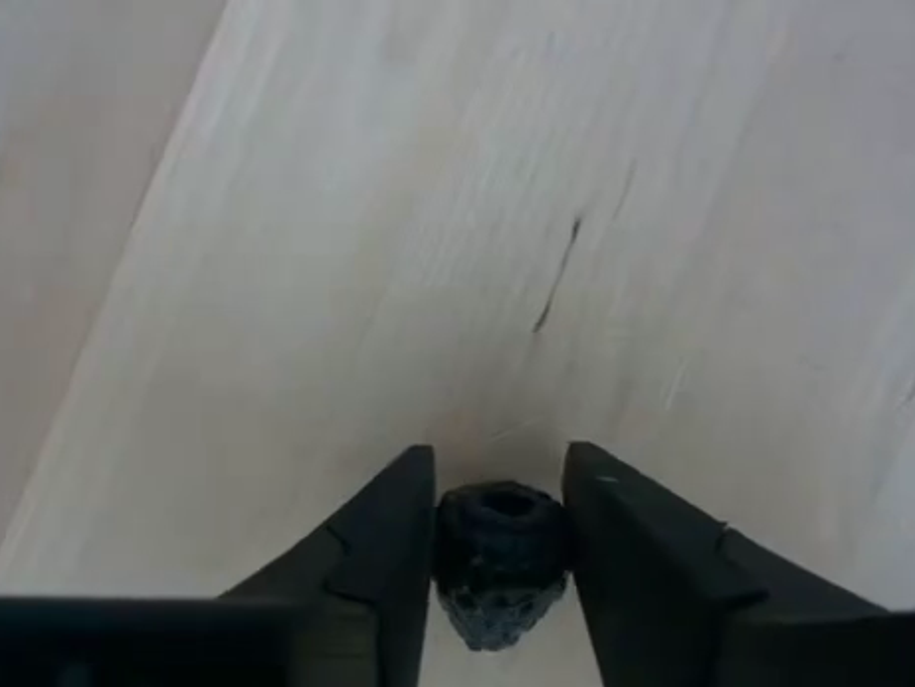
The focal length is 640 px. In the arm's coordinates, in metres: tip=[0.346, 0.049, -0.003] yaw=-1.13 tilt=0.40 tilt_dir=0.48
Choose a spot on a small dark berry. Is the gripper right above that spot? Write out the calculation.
Small dark berry: at (500, 555)
Going straight down, the gripper lands at: (483, 474)
Error right in the image ≈ 0.001 m
Error up in the image ≈ -0.008 m
Image right, in the arm's axes = (cos(yaw), sin(yaw)) = (cos(-1.13), sin(-1.13)) = (0.427, -0.904)
Image up, in the arm's axes = (-sin(yaw), cos(yaw)) = (0.904, 0.427)
Move = error right * image right + error up * image up = 0.001 * (0.427, -0.904) + (-0.008) * (0.904, 0.427) = (-0.007, -0.004) m
Goal = tip + move = (0.346, 0.049) + (-0.007, -0.004) = (0.339, 0.045) m
Length of the move = sqrt((-0.007)^2 + (-0.004)^2) = 0.008 m
Lined up (within 0.02 m)? 0.008 < 0.02, so yes
